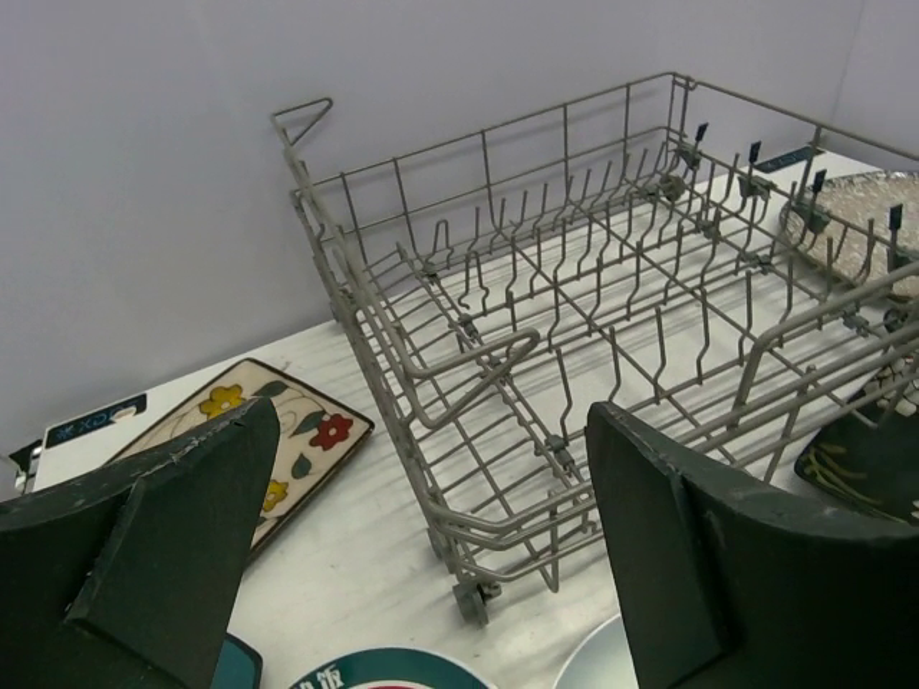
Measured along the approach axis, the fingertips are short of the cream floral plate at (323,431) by 20.0 cm.
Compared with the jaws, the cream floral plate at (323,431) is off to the left.
